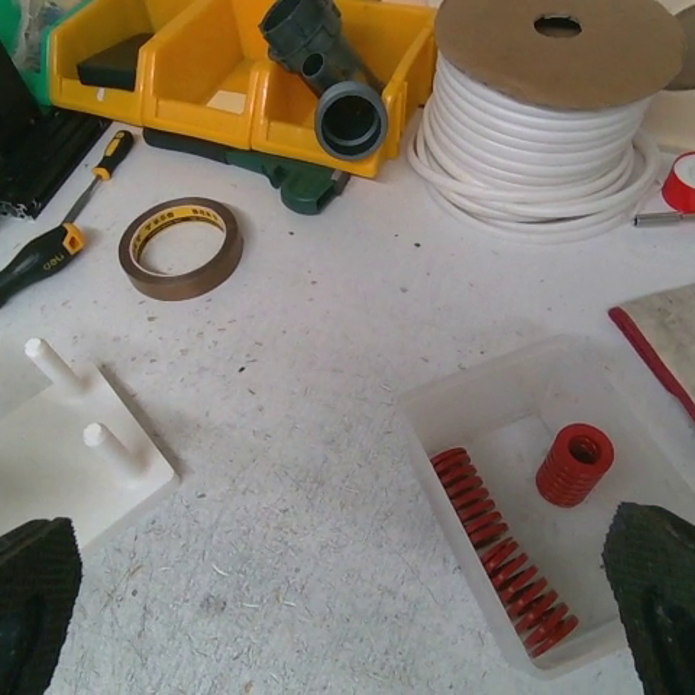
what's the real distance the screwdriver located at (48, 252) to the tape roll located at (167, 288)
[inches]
Approximately 4.3 in.
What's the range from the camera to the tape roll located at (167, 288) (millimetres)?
Approximately 433 mm.
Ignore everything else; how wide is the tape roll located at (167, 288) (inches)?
My estimate is 3.8 in.
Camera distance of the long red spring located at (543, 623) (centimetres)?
The long red spring located at (543, 623) sits about 27.4 cm away.
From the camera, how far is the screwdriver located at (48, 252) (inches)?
It's 17.8 in away.
